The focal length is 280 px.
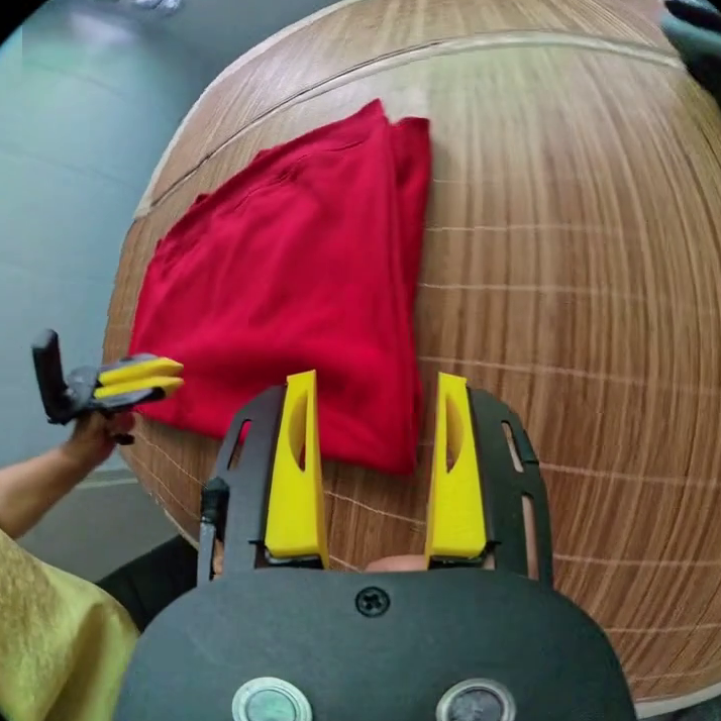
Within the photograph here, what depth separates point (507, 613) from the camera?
0.035 metres

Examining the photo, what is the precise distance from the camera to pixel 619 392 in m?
0.124

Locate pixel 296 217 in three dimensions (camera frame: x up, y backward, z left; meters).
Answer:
(0.141, -0.254, 0.064)

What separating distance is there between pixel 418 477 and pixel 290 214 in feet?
0.893

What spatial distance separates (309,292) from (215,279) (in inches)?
6.64

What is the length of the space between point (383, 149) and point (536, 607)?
0.284 metres

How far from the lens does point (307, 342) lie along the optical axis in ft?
0.708

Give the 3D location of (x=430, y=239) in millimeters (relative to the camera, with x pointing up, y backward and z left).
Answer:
(97, -207, -54)

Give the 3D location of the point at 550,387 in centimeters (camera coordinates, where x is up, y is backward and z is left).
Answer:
(-1.5, -14.9, -12.0)

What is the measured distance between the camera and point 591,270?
5.58 inches

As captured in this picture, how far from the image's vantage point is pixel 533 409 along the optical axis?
15.3cm

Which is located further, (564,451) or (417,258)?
(417,258)

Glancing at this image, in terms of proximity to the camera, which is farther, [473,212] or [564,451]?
[473,212]

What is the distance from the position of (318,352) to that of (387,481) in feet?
0.363

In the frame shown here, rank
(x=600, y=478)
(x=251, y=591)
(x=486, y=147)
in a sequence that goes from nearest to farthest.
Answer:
(x=251, y=591)
(x=600, y=478)
(x=486, y=147)

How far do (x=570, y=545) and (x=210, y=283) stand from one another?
1.445ft

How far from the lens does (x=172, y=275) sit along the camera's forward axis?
41.3cm

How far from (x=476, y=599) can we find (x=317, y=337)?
0.639ft

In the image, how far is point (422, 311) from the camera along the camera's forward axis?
20.4 cm

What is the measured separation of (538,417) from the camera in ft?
0.494

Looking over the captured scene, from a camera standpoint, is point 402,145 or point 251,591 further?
point 402,145

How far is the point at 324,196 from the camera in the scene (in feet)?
0.793

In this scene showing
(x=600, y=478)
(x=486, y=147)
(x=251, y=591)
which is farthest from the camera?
(x=486, y=147)
